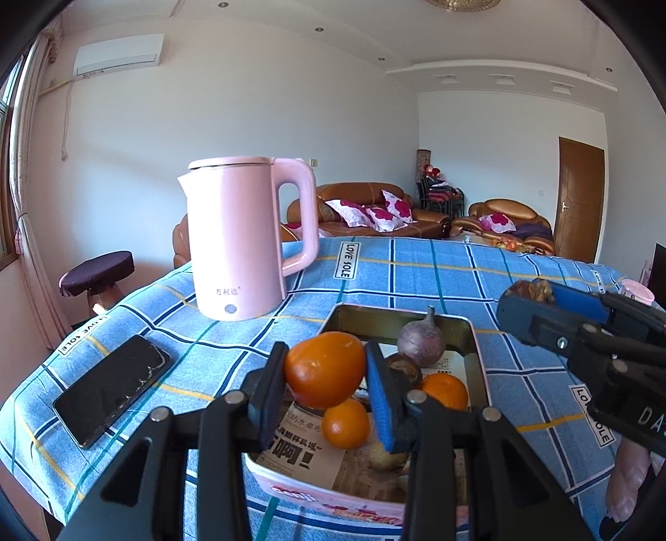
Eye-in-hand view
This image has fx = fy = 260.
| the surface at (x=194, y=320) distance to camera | 31.6 cm. |
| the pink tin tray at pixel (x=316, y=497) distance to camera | 10.0 cm. |
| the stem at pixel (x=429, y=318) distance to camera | 23.6 cm. |
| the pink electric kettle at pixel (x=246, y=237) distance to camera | 30.5 cm. |
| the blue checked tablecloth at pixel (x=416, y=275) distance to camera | 40.1 cm. |
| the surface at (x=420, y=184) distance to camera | 371.8 cm. |
